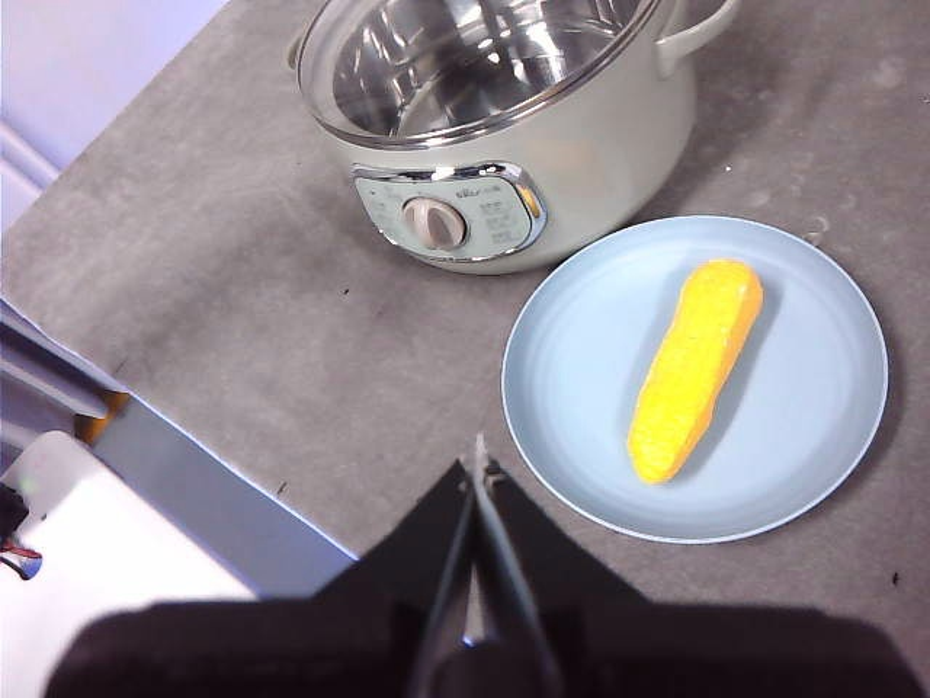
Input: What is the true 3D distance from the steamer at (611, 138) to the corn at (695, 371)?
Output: 13.8cm
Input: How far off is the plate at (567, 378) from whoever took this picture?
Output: 40.1cm
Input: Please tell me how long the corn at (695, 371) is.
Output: 13.0cm
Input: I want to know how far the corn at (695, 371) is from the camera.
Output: 34.0cm
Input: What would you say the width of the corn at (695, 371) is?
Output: 3.7cm
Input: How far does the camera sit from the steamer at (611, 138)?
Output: 36.7cm
